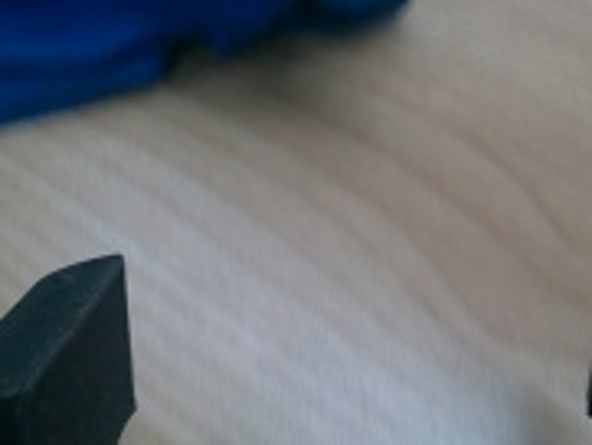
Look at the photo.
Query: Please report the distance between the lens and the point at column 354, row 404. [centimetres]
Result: 12.1 centimeters
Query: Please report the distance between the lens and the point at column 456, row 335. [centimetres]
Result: 12.7 centimeters
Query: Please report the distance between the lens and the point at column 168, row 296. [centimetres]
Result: 13.5 centimeters
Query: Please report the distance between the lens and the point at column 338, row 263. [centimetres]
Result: 13.7 centimeters
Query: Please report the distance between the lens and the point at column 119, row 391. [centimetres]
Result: 9.4 centimeters
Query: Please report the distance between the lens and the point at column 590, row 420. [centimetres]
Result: 11.7 centimeters
